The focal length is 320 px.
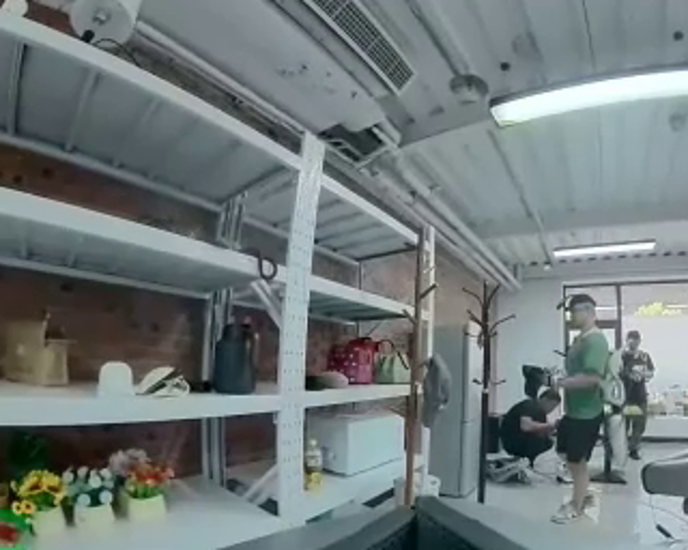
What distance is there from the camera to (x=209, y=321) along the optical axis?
148.5 cm

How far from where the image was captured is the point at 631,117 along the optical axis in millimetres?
1723

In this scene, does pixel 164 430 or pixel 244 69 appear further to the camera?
pixel 244 69

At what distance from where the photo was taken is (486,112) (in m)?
1.933

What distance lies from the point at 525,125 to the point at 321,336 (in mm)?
2122

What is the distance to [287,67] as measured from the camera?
1605 mm

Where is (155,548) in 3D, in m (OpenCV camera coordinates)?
(-0.568, 0.706, 0.668)

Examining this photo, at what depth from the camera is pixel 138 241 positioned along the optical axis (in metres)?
0.781

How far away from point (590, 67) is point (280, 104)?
1.812 m

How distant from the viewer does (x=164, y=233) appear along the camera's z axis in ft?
2.735

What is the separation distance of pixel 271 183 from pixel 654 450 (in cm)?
530.4

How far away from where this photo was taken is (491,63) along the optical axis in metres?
1.713

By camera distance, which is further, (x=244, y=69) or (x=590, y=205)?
(x=590, y=205)

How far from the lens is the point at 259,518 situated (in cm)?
90.6

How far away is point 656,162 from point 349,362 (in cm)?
302.6

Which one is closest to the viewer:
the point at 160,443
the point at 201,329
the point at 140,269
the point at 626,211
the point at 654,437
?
the point at 140,269

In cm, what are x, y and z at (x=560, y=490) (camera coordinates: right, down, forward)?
(186.6, 186.9, 202.5)

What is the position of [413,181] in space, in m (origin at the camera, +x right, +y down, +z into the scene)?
(0.500, -0.710, 2.412)

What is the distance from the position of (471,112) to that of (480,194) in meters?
1.347

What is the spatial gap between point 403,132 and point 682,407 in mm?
5524

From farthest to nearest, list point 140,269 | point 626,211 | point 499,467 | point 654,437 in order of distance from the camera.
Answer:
point 654,437 → point 626,211 → point 499,467 → point 140,269

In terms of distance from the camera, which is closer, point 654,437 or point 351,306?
point 351,306

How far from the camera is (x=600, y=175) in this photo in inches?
96.14
